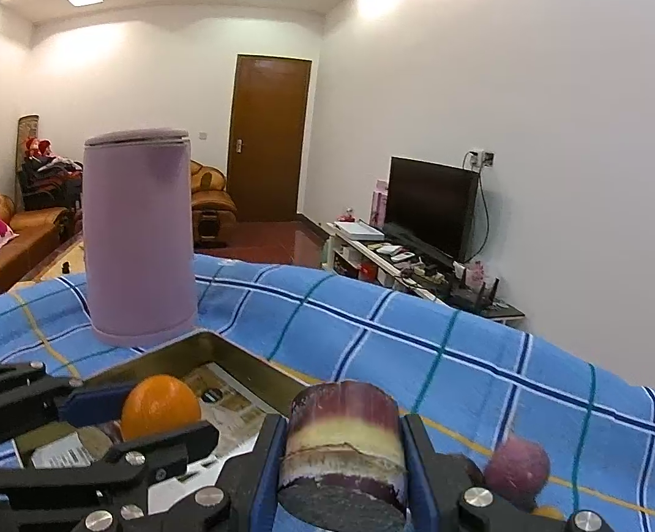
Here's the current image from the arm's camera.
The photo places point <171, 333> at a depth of 0.39 m.
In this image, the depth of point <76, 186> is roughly 3.16 m.
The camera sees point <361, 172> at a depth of 3.05 m.
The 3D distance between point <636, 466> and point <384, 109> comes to 2.80 m.
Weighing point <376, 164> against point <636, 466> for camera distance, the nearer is point <636, 466>.
